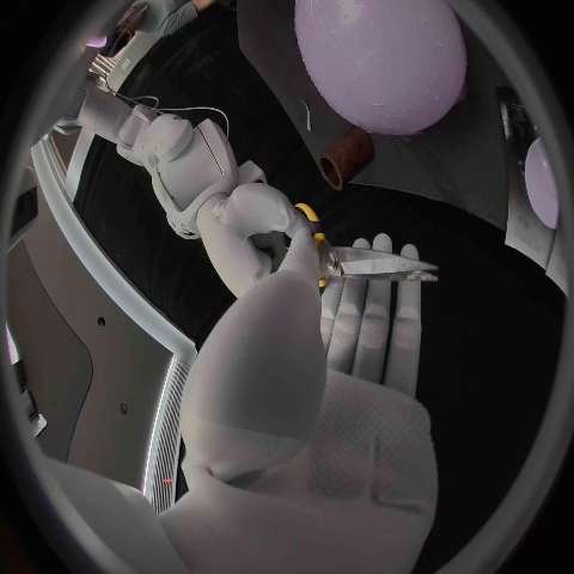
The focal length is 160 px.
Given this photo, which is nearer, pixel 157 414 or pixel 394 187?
pixel 394 187

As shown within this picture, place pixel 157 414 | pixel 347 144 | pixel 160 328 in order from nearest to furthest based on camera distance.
1. pixel 347 144
2. pixel 157 414
3. pixel 160 328

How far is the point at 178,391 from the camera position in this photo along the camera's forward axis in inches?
44.50

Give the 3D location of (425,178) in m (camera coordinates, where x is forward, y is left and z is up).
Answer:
(0.207, -0.245, 0.157)

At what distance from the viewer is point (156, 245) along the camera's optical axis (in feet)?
3.551

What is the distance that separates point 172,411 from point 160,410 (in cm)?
10.8

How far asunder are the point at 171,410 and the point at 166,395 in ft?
0.368

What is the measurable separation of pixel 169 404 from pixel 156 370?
259 mm

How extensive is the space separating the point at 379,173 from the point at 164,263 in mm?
1544

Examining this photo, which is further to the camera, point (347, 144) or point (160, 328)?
point (160, 328)

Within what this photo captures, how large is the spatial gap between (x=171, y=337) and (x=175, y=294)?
0.353 m

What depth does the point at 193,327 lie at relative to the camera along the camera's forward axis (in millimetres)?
1476

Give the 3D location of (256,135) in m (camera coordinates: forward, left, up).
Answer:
(0.856, 0.209, 0.778)

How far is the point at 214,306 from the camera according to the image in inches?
56.08

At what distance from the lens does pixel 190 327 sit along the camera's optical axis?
57.84 inches

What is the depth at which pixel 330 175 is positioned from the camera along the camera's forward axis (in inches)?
14.15

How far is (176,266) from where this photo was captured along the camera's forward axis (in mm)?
1191

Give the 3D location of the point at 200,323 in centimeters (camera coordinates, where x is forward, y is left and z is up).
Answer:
(147.3, 89.0, -28.6)

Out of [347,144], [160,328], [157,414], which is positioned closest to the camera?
[347,144]

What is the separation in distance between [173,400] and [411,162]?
1.747m

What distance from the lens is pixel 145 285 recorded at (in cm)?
118.2

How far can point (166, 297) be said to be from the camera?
1279 mm
